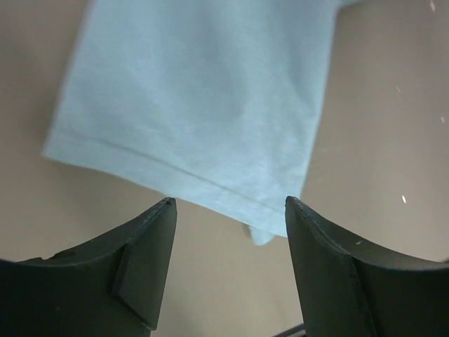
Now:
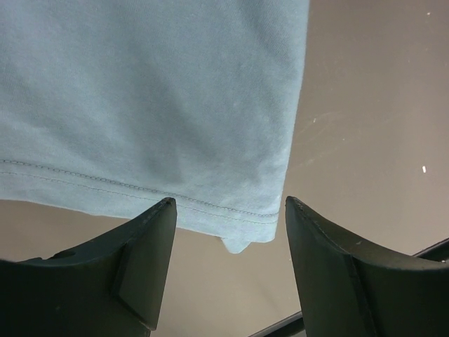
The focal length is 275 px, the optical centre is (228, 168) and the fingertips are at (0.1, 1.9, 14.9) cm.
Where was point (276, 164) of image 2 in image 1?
[297, 174]
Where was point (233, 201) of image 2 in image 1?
[266, 198]
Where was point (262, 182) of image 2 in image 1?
[287, 185]
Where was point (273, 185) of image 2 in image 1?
[295, 189]
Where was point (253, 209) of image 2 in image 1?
[280, 207]
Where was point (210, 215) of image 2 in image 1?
[248, 207]
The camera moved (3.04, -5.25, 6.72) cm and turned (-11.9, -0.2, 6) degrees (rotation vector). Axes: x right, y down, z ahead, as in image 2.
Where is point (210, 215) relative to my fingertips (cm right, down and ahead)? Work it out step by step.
In image 1: (248, 207)
Lens distortion: small
With the camera's turn undone = (248, 207) rotated by (11.9, 0.2, -6) degrees = (250, 147)
Parallax in y = 147 − 215 = -68 px
Pixels from centre = 147 − 168 = -21 px
Depth = (focal length × move down − pixels from centre × move ahead) / parallax = (275 × (-5.25) − (-21) × 6.72) / (-68) = (-1443.75 − (-141.12)) / (-68) = -1302.63 / (-68) = 19.2 cm
Right of the camera = (x − centre x) × depth / focal length = (210 − 228) × 19.2 / 275 = -1.3 cm
Down from the camera = (y − centre y) × depth / focal length = (215 − 168) × 19.2 / 275 = 3.3 cm
From the fingertips = (right, down, depth) − fingertips = (-1.3, 3.3, 19.2) − (0.1, 1.9, 14.9) = (-1.4, 1.4, 4.3) cm
Is that point where the fingertips would close? no
